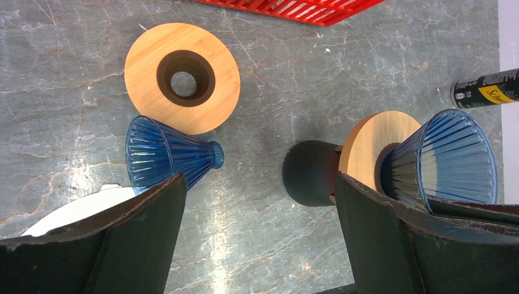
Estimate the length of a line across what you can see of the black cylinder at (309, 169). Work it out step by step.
Physical size ≈ 8.4 cm
Edges: (306, 205), (313, 140)
Size in pixels = √((313 − 306)² + (205 − 140)²) = 65 px
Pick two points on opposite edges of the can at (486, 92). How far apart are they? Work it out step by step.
Physical size ≈ 5.3 cm
Edges: (483, 76), (489, 105)
Size in pixels = √((489 − 483)² + (105 − 76)²) = 30 px
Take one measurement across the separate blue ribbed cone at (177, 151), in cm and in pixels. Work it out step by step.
Physical size ≈ 9.5 cm
Edges: (126, 156), (220, 147)
Size in pixels = √((220 − 126)² + (156 − 147)²) = 94 px
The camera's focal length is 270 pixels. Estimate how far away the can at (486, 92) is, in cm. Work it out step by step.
Distance from the camera = focal length × physical size / size in pixels = 270 × 5.3 / 30 = 47.7 cm
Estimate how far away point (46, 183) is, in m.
0.25
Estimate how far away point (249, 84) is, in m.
0.34
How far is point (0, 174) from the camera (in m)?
0.23
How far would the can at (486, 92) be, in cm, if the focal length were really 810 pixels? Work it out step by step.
Distance from the camera = focal length × physical size / size in pixels = 810 × 5.3 / 30 = 143.1 cm
